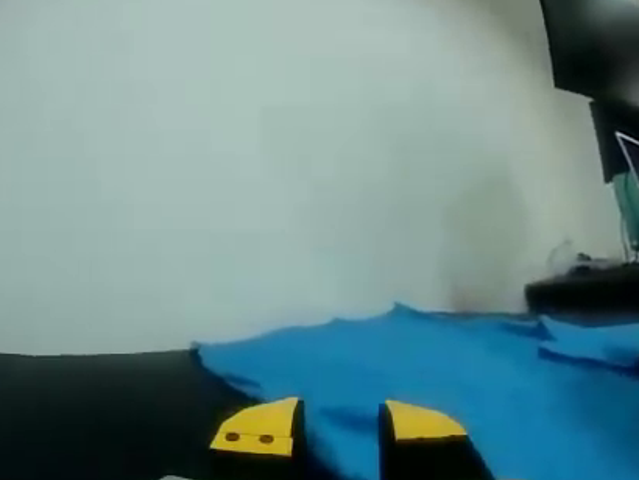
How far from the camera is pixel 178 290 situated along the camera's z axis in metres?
0.570

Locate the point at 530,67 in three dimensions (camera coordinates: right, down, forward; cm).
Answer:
(118.7, -101.8, 142.2)

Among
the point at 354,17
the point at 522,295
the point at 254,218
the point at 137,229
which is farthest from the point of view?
the point at 522,295

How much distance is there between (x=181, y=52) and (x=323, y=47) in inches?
15.86

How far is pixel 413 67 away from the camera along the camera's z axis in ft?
3.317

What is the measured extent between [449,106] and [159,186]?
996 millimetres

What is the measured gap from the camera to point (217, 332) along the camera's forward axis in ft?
1.975

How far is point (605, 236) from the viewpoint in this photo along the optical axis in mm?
1650

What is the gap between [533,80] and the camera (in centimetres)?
141.4

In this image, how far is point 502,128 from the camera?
1.216m

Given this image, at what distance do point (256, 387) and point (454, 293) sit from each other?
2.734ft

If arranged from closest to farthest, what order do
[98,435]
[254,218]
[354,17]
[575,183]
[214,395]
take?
1. [98,435]
2. [214,395]
3. [254,218]
4. [354,17]
5. [575,183]

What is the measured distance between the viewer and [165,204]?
0.572m

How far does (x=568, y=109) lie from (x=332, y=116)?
1791 millimetres

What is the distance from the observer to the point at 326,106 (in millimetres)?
801

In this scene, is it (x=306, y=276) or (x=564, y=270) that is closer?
(x=306, y=276)

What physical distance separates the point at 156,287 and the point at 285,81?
55.2cm

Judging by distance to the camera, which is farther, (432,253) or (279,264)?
(432,253)

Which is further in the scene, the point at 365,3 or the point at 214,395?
the point at 365,3

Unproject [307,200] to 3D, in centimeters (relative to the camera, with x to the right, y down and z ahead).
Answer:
(-2.7, -9.0, 74.2)

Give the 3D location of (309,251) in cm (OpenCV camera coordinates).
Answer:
(-2.3, 2.6, 73.2)

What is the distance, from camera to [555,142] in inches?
56.67

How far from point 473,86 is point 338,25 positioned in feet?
2.125
